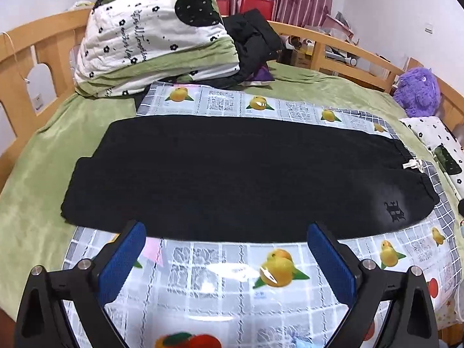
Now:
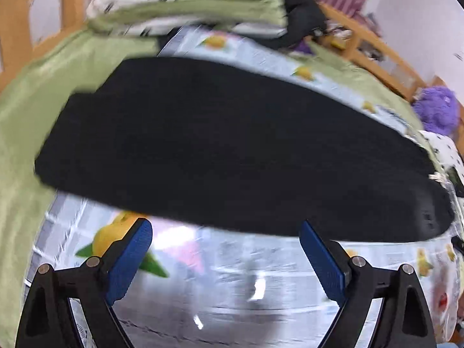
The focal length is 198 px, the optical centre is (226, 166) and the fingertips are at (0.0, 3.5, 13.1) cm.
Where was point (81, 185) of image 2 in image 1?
[96, 220]
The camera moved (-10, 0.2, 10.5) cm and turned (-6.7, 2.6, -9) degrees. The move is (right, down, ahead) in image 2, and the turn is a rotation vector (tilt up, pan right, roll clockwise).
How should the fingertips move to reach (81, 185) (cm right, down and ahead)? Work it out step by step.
Same point in image 1: (96, 220)
Lens distortion: too large to triangulate
Depth ≈ 16.1 cm
Right of the camera ≈ -14.8 cm
Down from the camera ≈ 2.0 cm
From the fingertips = (right, down, depth) - fingertips = (-14.8, 2.0, 16.1) - (0.0, 3.5, 13.1) = (-14.8, -1.5, 3.0) cm
Is that point where the fingertips would close? no
